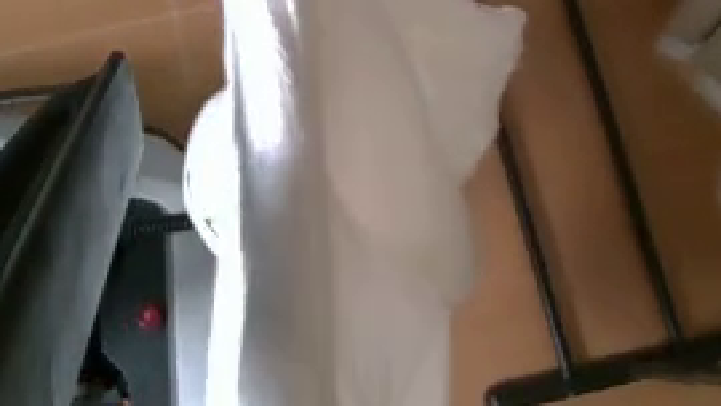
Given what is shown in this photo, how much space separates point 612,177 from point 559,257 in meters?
0.148

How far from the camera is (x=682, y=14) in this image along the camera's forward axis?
50.88 inches

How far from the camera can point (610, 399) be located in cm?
126.5

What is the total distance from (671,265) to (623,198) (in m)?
0.121

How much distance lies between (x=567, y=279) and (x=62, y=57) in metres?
0.836

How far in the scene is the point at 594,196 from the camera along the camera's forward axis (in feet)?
4.246

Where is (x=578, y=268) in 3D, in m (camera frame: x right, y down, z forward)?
(0.325, 0.096, 1.282)

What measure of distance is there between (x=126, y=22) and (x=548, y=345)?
807 millimetres

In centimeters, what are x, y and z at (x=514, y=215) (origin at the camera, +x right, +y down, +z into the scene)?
(23.3, 1.6, 129.8)

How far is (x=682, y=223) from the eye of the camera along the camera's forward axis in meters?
1.285

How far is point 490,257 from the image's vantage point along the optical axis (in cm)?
128.3

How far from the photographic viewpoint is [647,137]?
1.303 m

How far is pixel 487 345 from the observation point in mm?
1280

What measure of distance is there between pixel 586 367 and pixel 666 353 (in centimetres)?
11.9

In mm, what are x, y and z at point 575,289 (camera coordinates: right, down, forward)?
(320, 127, 1278)

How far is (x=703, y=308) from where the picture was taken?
4.166ft

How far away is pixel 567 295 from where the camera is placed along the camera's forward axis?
4.192ft

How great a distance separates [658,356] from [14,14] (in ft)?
3.611
